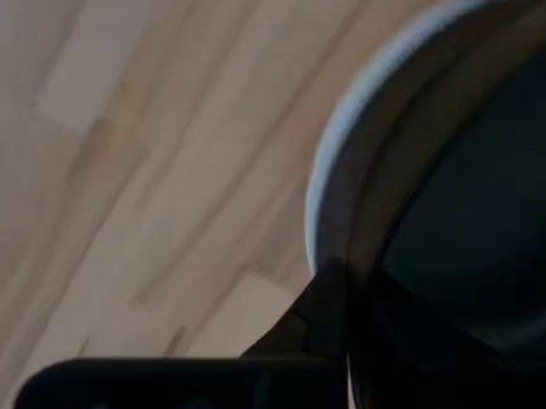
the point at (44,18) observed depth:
0.173 meters.
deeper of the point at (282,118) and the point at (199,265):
The point at (199,265).
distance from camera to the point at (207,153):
0.193 meters.
